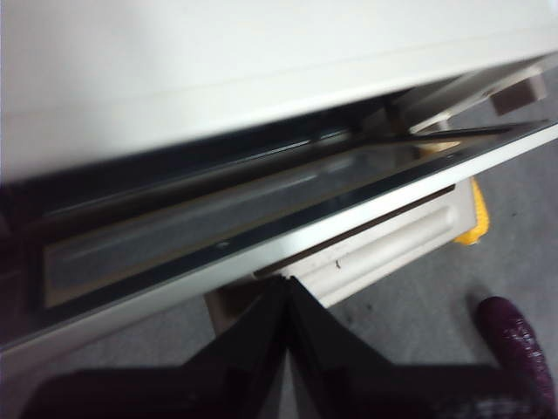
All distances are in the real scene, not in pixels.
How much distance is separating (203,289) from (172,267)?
0.47 inches

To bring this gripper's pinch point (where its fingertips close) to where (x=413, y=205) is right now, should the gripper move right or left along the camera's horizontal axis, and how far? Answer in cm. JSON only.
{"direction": "right", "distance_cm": 5.5}

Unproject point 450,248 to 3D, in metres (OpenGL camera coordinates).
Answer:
(0.166, -0.039, -0.402)

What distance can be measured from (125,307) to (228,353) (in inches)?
1.48

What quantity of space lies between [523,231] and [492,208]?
0.051 metres

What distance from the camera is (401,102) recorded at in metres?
0.294

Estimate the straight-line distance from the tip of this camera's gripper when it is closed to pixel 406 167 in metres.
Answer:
0.075

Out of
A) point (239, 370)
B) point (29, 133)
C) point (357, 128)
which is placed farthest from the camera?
point (357, 128)

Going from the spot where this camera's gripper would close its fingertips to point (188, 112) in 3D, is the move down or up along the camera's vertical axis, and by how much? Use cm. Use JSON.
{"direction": "up", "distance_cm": 5.6}

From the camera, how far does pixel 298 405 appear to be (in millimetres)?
108

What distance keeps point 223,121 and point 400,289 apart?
0.996 feet

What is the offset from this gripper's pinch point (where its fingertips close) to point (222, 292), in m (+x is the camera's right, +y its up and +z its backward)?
(-0.023, 0.001, -0.015)

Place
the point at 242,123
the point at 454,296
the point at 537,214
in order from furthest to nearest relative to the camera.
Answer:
the point at 537,214, the point at 454,296, the point at 242,123

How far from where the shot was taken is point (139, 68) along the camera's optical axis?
10.2cm

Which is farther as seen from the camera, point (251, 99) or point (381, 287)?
point (381, 287)

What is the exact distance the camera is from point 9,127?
0.088 metres

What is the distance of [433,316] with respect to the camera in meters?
0.377

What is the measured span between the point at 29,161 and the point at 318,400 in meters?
0.080

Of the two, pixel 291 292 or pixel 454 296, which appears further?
pixel 454 296

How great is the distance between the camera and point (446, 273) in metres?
0.394

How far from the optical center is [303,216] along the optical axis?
13.0 centimetres

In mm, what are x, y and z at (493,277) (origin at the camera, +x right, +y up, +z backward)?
(217, -70, -417)

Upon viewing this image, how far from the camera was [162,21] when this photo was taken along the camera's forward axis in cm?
10.7

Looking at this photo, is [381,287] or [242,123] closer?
[242,123]

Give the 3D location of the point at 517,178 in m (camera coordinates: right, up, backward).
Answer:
(0.270, 0.037, -0.463)

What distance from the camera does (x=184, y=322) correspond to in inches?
11.35

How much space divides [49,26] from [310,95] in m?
0.070
